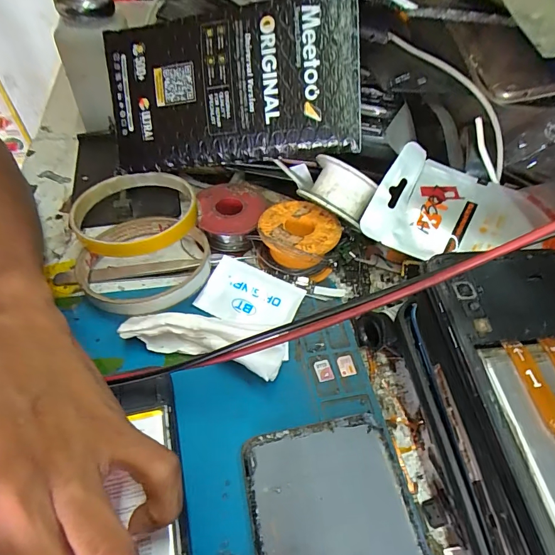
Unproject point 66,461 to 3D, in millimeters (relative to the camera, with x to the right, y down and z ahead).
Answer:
(-72, 64, 129)

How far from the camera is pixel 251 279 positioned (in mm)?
248

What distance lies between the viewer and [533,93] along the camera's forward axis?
0.24m

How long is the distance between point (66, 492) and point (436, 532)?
155 mm

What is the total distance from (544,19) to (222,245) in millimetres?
202

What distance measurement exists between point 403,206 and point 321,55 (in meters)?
0.11

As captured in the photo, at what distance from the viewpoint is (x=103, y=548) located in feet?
0.35

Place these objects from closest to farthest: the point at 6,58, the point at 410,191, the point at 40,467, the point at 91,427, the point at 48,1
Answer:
the point at 40,467 → the point at 91,427 → the point at 410,191 → the point at 48,1 → the point at 6,58

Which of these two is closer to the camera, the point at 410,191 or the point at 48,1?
the point at 410,191

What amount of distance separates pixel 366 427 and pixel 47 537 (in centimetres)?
13.9

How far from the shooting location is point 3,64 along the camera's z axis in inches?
47.51

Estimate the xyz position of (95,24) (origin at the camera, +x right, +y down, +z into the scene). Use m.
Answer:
(-0.134, -0.186, 0.304)

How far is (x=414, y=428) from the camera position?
194 millimetres

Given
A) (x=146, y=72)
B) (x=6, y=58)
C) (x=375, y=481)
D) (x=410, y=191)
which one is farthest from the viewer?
(x=6, y=58)

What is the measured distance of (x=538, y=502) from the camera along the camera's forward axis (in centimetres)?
11.4

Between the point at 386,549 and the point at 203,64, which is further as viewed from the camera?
the point at 203,64

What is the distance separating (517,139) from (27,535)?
0.33 meters

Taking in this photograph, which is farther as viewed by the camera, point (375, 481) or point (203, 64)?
point (203, 64)

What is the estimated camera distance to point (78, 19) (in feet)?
1.02

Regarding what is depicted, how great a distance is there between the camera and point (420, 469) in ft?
0.59

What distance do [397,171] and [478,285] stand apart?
0.356 ft

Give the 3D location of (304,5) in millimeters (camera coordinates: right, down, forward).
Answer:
(17, -164, 247)

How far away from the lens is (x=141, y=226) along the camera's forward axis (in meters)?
0.28
